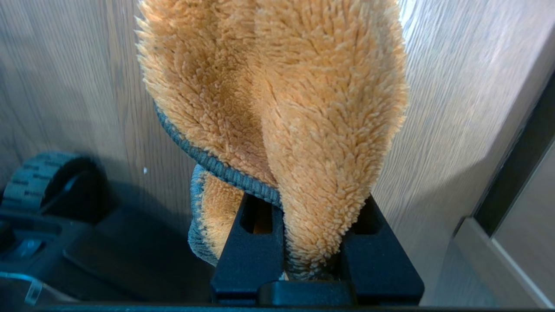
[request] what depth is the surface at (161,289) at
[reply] 0.370 m
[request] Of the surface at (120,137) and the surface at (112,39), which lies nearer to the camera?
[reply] the surface at (112,39)
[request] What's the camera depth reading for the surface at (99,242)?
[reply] 0.325 m
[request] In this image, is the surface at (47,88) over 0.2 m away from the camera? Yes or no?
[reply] yes
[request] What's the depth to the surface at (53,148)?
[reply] 0.474 m
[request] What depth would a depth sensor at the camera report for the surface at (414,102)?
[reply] 0.416 m
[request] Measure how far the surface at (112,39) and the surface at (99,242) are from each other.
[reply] 0.274 m
